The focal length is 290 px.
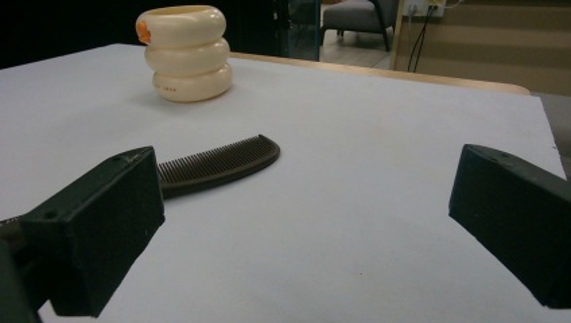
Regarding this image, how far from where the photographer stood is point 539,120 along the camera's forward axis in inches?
11.27

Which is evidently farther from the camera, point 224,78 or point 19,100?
point 19,100

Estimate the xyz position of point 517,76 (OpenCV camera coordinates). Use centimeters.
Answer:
(100.8, -36.9, 125.7)

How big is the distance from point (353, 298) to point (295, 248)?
4.2cm

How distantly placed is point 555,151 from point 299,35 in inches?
71.11

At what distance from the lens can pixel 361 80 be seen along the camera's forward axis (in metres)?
0.407

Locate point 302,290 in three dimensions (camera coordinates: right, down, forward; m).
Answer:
(0.009, 0.066, 0.150)

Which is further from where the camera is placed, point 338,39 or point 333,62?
point 338,39

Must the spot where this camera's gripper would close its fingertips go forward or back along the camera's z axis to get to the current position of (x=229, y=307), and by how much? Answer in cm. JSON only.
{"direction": "forward", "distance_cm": 3.2}

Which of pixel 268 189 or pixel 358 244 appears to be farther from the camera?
pixel 268 189

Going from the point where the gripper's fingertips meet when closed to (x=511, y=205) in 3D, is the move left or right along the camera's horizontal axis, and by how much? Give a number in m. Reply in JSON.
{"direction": "right", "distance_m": 0.047}

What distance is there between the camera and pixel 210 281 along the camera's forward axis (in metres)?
0.156

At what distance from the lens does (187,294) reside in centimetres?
15.1

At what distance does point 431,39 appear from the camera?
135.9 centimetres

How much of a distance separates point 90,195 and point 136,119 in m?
0.308

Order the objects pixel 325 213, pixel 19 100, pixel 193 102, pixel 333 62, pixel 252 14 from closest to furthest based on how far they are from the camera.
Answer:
1. pixel 325 213
2. pixel 193 102
3. pixel 19 100
4. pixel 252 14
5. pixel 333 62

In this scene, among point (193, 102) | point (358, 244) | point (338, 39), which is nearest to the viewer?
point (358, 244)

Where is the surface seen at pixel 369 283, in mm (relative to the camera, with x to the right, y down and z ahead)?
(44, 63, 151)

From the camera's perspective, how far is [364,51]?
10.562ft

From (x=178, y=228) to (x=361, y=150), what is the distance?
0.161m

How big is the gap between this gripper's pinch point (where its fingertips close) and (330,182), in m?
0.113

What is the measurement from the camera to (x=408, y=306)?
14.0 centimetres

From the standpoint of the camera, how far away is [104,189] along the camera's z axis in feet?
0.205

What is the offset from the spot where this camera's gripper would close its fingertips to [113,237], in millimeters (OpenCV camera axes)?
(-47, 10, -48)

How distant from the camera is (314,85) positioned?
1.301ft

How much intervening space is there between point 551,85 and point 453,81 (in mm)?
1171

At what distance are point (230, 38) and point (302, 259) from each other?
4.614ft
